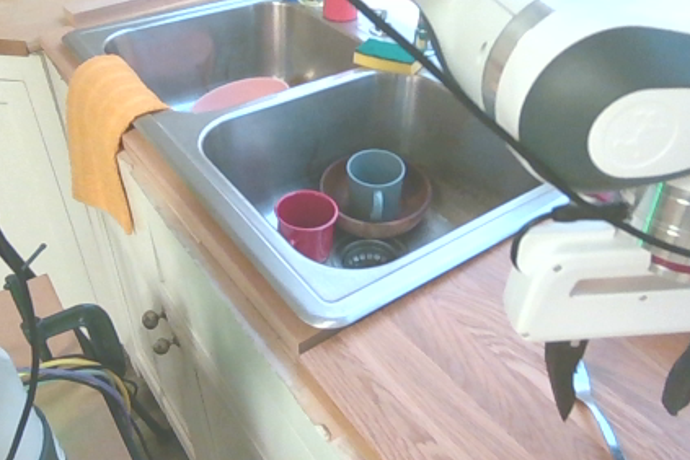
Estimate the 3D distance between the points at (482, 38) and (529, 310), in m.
0.171
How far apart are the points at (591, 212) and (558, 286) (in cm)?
4.8
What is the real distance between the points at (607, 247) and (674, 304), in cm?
6.9
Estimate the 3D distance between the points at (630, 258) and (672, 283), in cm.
4.1
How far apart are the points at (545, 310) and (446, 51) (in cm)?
17.0
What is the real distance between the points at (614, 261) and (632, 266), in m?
0.013
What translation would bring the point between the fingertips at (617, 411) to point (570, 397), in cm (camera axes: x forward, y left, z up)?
-2.9, 4.6, 2.1
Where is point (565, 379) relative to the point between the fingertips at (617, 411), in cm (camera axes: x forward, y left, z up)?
-4.0, 5.3, 3.7
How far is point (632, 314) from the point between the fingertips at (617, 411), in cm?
12.3
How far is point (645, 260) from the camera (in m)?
0.380
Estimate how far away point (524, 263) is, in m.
0.395
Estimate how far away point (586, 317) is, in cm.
40.2
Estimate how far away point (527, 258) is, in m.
0.392
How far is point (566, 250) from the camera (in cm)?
37.5
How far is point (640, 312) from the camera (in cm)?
40.3
